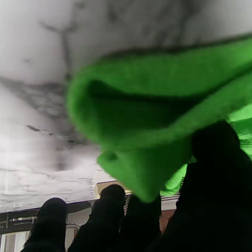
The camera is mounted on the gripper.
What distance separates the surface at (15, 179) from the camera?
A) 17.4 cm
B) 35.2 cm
A
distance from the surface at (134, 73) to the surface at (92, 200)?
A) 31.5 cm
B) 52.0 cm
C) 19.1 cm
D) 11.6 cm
B
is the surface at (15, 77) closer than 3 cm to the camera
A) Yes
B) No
B
